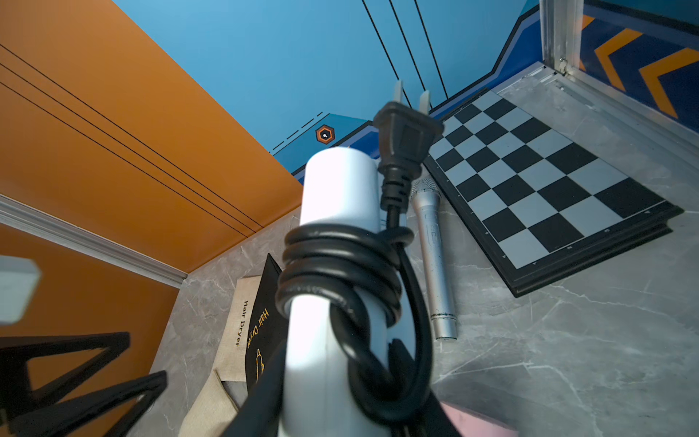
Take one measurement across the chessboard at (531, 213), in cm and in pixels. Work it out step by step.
True size ~ 18.3 cm
Opposite edges: (496, 269), (576, 144)
Size in pixels = sqrt((576 - 496)**2 + (269 - 144)**2) = 148 px
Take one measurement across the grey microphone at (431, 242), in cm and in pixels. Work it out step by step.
True size ~ 22.8 cm
Opposite edges: (423, 177), (443, 339)
Size in pixels = sqrt((443 - 423)**2 + (339 - 177)**2) = 163 px
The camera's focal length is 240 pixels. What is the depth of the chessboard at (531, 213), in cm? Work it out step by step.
Distance from the camera = focal length * true size / size in pixels = 240 * 18.3 / 148 = 29.7 cm
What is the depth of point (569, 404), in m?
0.234
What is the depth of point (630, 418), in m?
0.211
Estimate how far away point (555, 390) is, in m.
0.243
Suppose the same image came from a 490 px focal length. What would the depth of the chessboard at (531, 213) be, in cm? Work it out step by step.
Distance from the camera = focal length * true size / size in pixels = 490 * 18.3 / 148 = 60.6 cm
